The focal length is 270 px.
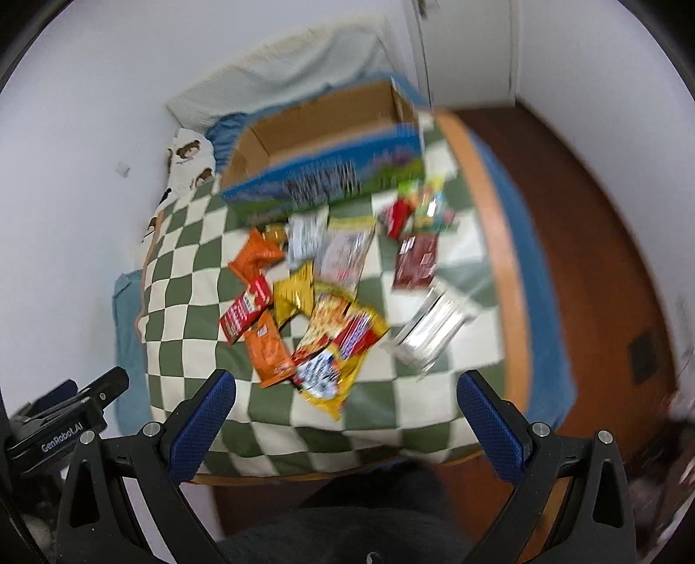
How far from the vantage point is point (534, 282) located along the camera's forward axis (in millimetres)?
306

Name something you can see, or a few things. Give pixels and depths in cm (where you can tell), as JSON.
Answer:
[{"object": "dark red bar", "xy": [415, 260], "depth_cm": 35.3}, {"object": "clear packet", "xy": [430, 333]}, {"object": "green-and-cream checked blanket", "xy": [195, 312], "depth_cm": 45.5}, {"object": "large yellow-red bag", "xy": [339, 346], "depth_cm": 35.0}, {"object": "yellow bag", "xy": [294, 295], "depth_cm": 38.5}, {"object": "open cardboard box", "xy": [331, 143]}]

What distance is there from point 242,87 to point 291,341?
1.733 m

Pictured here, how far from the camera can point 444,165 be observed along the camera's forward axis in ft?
1.225

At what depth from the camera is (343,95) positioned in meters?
0.444

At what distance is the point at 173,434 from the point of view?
2.67 inches

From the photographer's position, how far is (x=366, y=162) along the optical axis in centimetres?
35.5

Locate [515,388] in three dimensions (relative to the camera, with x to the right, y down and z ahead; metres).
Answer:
(0.225, 0.124, 0.285)

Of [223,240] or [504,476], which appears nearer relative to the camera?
[504,476]

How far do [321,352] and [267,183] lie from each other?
266mm

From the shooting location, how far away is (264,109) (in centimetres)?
134.7

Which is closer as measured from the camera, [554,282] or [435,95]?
[554,282]

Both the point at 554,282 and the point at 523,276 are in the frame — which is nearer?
the point at 523,276

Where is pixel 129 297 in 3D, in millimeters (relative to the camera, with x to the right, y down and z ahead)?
(-876, 14, 831)

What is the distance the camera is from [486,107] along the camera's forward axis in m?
1.532

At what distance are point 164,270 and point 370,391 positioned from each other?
51.4 cm

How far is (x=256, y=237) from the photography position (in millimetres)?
432

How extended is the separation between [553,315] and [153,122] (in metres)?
1.949
